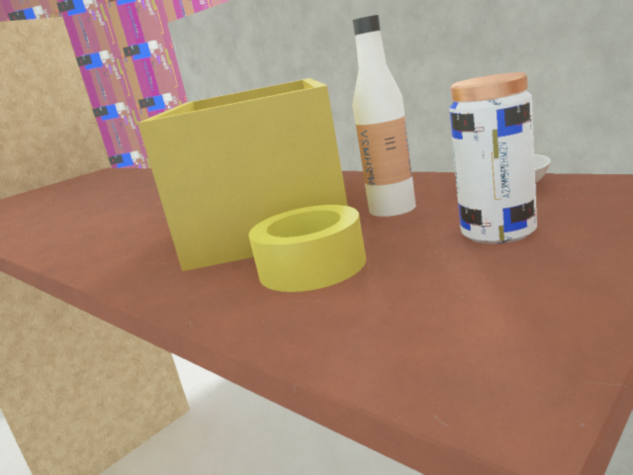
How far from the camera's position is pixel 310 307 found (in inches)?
17.21

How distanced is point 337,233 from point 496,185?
15.1 centimetres

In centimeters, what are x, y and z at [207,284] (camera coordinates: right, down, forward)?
(-11.4, 4.9, 52.9)

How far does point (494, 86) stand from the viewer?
435 millimetres

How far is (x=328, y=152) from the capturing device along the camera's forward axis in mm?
548

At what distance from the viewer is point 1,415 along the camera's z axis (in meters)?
2.087

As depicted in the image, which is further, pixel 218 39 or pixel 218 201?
pixel 218 39

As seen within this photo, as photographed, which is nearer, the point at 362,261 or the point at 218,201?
the point at 362,261

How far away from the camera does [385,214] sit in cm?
62.9

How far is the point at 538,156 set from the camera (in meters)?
0.642

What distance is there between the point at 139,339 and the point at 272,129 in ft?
4.505

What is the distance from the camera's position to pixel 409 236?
55.1cm

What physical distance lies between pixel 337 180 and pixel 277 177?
6.7cm

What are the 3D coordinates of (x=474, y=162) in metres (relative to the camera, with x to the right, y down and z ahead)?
(0.145, -0.069, 0.465)

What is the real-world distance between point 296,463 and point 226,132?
1280mm

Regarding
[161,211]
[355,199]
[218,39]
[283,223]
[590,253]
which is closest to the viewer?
[590,253]

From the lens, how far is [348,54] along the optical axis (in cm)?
124.8
